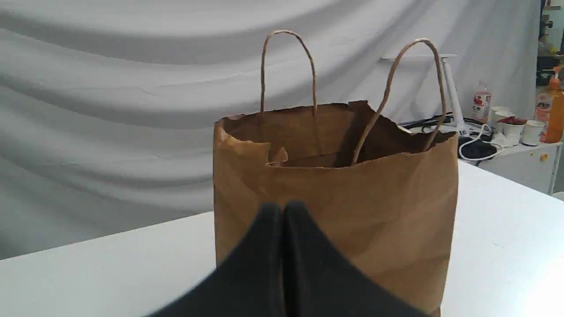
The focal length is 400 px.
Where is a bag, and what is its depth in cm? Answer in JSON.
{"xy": [352, 202], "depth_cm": 32.0}
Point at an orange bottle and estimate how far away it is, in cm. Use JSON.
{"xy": [550, 110], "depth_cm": 162.5}
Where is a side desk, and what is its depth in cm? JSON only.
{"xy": [515, 154], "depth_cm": 158.6}
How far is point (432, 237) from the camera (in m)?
0.388
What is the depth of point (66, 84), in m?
1.168
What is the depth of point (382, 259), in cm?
36.2
